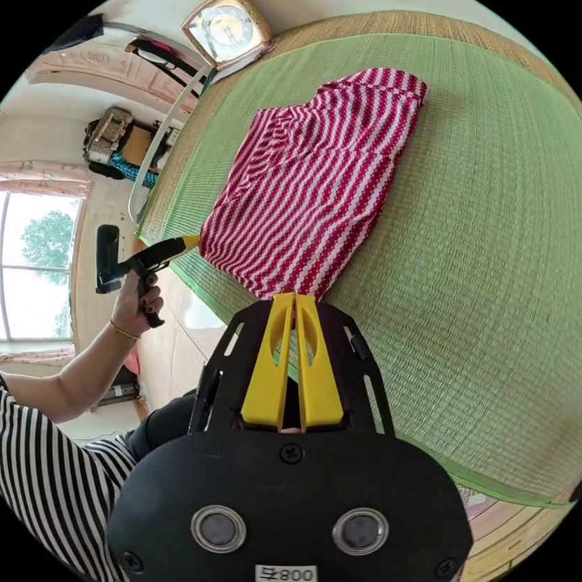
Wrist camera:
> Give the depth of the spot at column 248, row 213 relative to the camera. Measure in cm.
Approximately 22.7 centimeters.
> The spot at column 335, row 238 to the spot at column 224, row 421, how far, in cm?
They're about 15.4 centimeters apart.
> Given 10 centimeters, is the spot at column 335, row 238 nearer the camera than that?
No
